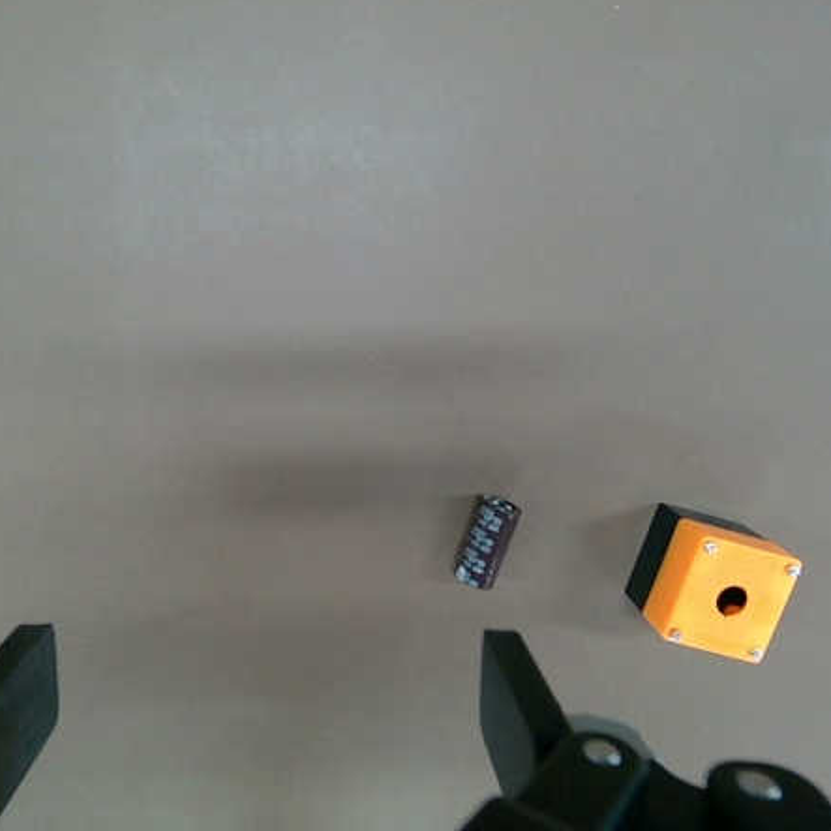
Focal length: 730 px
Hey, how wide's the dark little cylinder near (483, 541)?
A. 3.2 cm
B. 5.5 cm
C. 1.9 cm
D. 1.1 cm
A
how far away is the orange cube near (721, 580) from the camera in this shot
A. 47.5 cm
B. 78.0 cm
A
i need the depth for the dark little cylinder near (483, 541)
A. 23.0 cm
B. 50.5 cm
B
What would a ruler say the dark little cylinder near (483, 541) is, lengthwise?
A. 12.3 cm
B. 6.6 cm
B
